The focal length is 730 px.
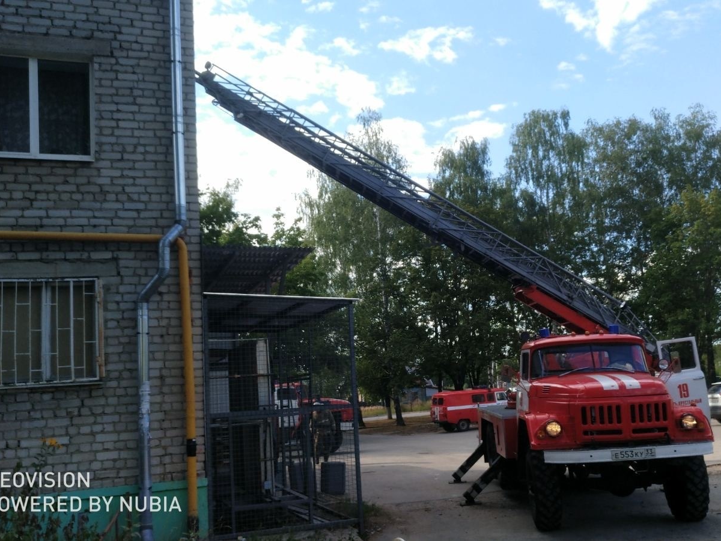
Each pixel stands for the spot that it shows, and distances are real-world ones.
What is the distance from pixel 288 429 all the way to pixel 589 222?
33.1 m

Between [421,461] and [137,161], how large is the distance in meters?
11.5

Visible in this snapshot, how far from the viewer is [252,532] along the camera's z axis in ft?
27.0

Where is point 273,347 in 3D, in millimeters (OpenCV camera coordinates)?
(-1220, 1079, 10210)

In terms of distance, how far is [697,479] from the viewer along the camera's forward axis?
27.1 feet

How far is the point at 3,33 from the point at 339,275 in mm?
28083

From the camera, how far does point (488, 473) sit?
33.9 feet

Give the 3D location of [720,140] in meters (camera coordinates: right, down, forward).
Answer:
(20.52, -7.41, 41.18)

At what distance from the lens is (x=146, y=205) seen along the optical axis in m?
8.22

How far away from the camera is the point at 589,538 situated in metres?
8.17

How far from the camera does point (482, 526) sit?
923 centimetres

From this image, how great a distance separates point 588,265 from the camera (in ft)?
124

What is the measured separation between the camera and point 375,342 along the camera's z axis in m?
32.6

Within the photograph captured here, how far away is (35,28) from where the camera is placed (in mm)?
8103

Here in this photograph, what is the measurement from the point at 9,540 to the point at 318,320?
4959 millimetres

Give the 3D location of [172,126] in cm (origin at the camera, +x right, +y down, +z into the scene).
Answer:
(-215, -164, 835)

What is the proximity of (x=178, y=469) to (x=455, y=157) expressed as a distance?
107 feet

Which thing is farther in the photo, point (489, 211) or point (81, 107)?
point (489, 211)

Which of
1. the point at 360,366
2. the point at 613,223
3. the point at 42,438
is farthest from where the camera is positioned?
the point at 613,223

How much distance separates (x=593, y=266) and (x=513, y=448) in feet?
98.4

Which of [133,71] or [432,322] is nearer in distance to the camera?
[133,71]

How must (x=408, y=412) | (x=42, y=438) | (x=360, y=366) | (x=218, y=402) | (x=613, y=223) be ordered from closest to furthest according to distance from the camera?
(x=42, y=438)
(x=218, y=402)
(x=360, y=366)
(x=613, y=223)
(x=408, y=412)
